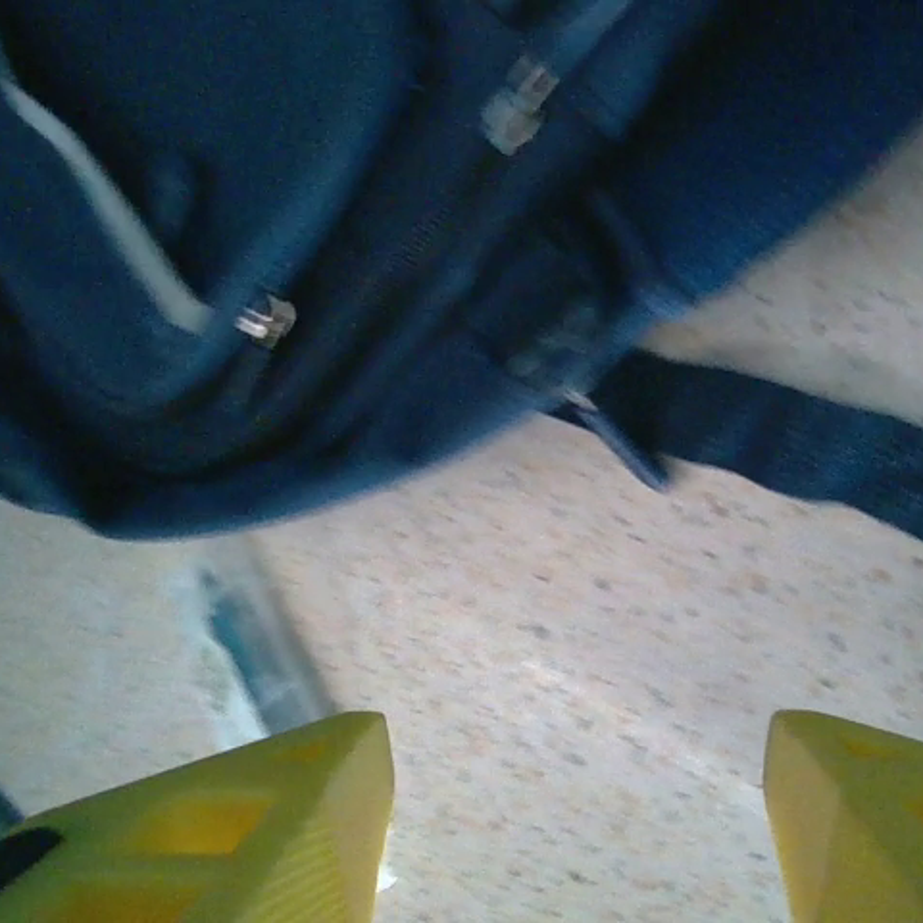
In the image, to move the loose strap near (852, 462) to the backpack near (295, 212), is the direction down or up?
Up

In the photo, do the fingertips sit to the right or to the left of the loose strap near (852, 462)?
Left

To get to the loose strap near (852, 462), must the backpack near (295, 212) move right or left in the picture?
Right

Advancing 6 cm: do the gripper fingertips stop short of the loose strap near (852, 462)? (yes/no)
Yes

